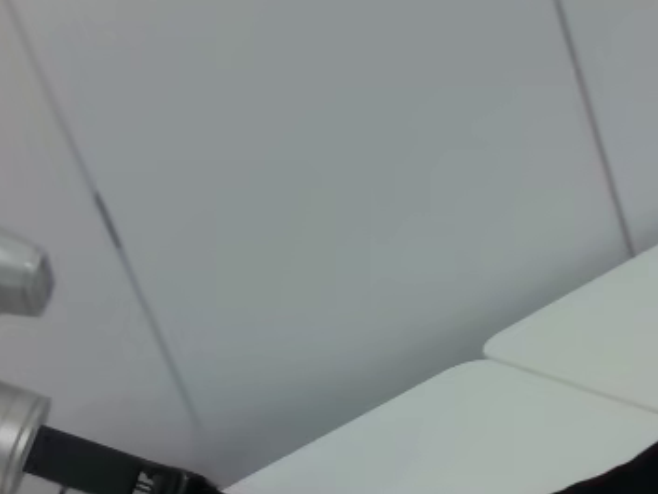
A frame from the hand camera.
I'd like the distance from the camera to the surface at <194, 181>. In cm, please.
87.3 centimeters, roughly.
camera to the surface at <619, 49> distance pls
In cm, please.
96.1 centimeters from the camera.
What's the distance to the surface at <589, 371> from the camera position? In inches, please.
30.7 inches, roughly.
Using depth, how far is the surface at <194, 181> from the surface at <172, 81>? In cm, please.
7.8 centimeters
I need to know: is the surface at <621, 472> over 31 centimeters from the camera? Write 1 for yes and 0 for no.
1
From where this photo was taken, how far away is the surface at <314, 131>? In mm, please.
It's 894 millimeters away.
